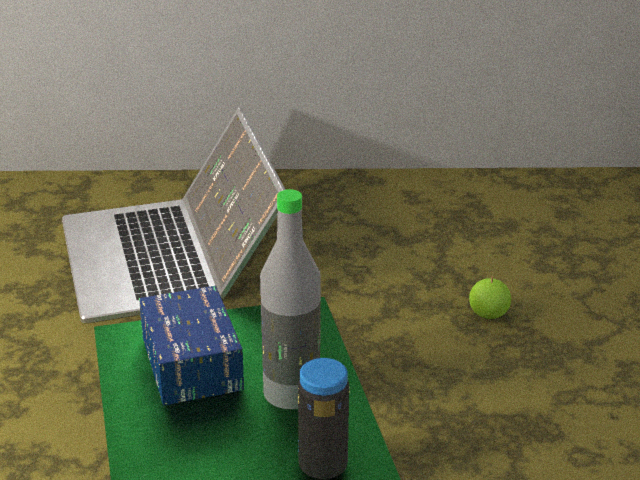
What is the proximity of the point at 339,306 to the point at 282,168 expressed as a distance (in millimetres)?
448

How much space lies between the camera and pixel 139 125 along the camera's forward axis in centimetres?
203.4

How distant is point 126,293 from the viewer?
1718mm

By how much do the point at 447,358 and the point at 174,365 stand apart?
1.265ft

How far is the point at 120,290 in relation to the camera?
1725 mm

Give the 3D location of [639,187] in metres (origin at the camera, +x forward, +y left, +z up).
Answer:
(2.029, -0.566, 0.093)

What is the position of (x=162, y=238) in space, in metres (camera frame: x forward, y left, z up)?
(1.852, 0.255, 0.002)

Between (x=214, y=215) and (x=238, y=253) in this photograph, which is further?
(x=214, y=215)

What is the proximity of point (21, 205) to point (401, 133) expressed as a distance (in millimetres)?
677

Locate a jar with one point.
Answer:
(323, 418)

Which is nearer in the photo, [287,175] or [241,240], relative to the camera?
[241,240]

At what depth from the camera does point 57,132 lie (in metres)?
2.038

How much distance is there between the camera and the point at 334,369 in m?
1.344

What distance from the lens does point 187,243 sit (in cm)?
183.9

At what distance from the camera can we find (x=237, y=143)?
6.089 feet

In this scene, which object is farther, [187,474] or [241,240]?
[241,240]

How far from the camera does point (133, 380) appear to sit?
1.559 m

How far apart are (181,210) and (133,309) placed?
0.294m

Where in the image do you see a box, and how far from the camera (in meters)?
(191, 345), 1.510 meters
